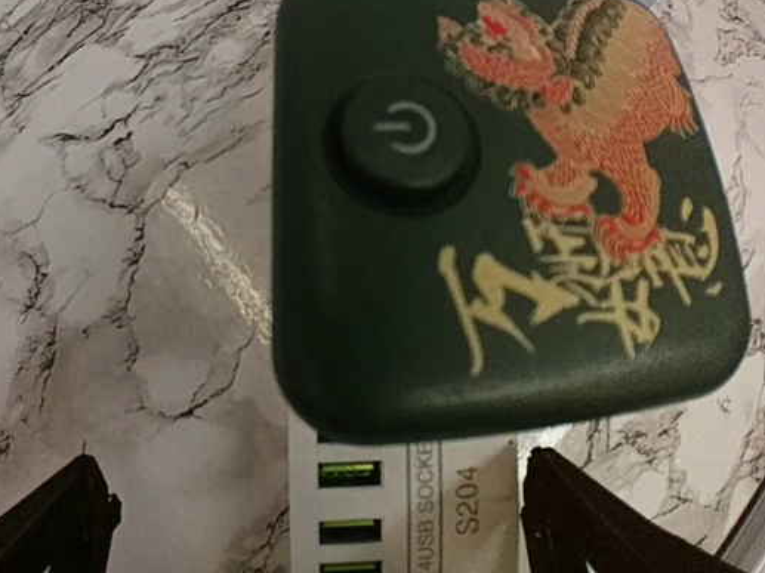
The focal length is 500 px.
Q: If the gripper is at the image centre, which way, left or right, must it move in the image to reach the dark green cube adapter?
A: right
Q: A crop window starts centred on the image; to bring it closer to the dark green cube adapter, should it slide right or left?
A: right
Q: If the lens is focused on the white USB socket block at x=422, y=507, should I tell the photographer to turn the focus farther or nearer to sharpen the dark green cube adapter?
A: nearer
